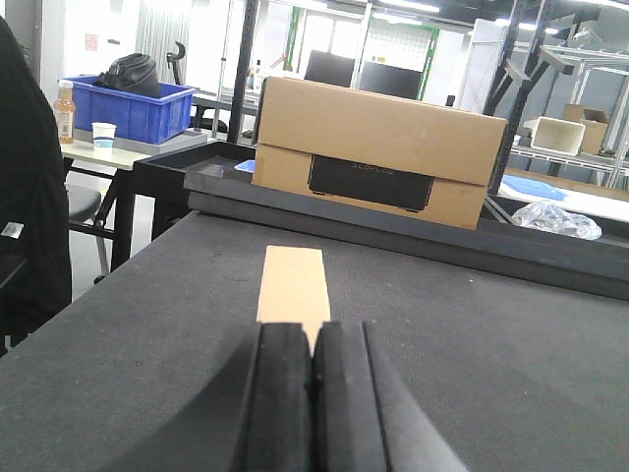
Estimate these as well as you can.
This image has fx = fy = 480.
[request] How far away does pixel (426, 160) sit from the point where this was shot?
[reply] The camera is 92.9cm from pixel (426, 160).
[request] Need depth of pixel (546, 289) from the camera.
[reply] Pixel (546, 289) sits about 91.6cm away.
[request] Depth of pixel (378, 245) from the viewer?
[reply] Close to 95.6cm.
